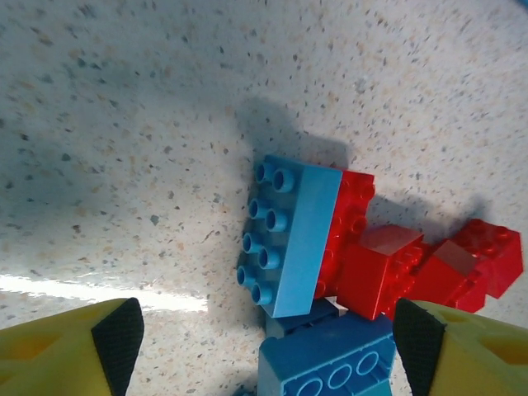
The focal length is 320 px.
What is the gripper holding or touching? Can't tell for sure; a blue brick is between its fingers
In the gripper's own coordinates, how far up or down is the light blue brick located at <289, 239> from its approach axis? Up by 2 mm.
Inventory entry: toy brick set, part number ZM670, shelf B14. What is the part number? The part number is ZM670.
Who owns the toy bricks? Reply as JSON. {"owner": null, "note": "can't tell from the photo"}
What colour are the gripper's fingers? The gripper's fingers are yellow and black.
